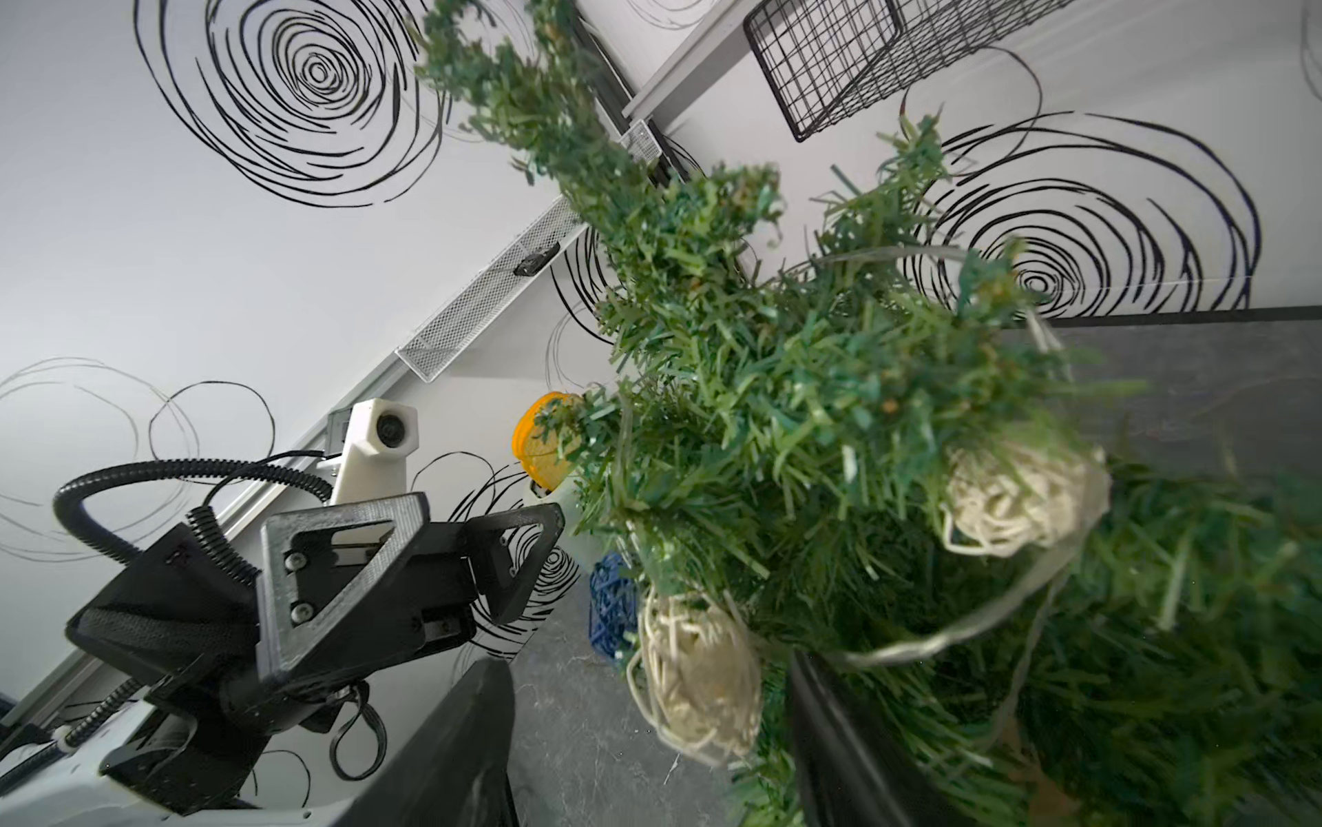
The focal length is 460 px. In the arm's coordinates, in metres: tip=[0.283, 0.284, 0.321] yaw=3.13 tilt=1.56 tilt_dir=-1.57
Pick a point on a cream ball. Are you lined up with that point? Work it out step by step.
Cream ball: pixel (697, 680)
Going straight down, the gripper lands at: (666, 690)
Gap right in the image ~ 0.005 m
Gap up in the image ~ 0.002 m
Image right, in the arm's axes = (cos(yaw), sin(yaw)) = (cos(3.13), sin(3.13)) = (-1.000, 0.012)
Image up, in the arm's axes = (-sin(yaw), cos(yaw)) = (-0.012, -1.000)
Move = gap right * image right + gap up * image up = 0.005 * (-1.000, 0.012) + 0.002 * (-0.012, -1.000) = (-0.005, -0.002) m
Target = tip + move = (0.283, 0.284) + (-0.005, -0.002) = (0.278, 0.282) m
Length of the move = sqrt((-0.005)**2 + (-0.002)**2) = 0.005 m
Lined up (within 0.02 m)? 0.005 < 0.02, so yes
